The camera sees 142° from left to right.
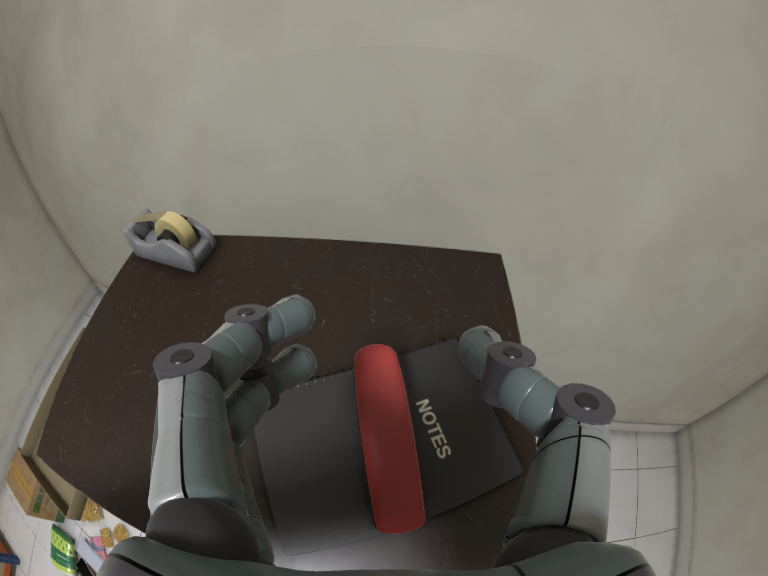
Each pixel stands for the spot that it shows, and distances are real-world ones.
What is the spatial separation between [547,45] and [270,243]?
1.415 feet

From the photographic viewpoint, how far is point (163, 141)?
1.481ft

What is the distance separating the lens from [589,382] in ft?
2.330

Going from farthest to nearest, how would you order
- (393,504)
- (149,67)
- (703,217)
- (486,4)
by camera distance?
(149,67), (703,217), (486,4), (393,504)

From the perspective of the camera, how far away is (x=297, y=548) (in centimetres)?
17.2

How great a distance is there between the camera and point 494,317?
0.337 metres

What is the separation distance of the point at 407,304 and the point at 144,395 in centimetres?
31.7

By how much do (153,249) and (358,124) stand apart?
1.100ft

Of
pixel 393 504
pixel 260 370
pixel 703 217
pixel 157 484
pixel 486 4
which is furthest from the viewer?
pixel 703 217

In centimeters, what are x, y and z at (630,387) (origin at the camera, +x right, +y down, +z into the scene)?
(73.9, 29.8, 68.5)

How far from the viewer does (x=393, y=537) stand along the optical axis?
0.630 ft

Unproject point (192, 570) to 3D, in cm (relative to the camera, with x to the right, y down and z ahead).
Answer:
(-2.2, 3.2, 2.0)

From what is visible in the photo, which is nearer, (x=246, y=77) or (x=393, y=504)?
(x=393, y=504)

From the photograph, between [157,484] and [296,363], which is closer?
[157,484]

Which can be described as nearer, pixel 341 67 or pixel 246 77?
pixel 341 67

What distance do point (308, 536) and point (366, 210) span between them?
0.442 m

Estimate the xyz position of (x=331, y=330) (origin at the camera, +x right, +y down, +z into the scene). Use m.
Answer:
(-0.055, 0.045, 0.319)

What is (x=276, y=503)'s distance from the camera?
0.641ft

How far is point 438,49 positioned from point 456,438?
40.4cm

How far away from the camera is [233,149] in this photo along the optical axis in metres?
0.445

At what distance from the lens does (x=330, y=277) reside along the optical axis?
1.203ft

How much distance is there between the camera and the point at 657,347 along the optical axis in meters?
0.533

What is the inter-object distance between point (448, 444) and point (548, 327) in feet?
1.503
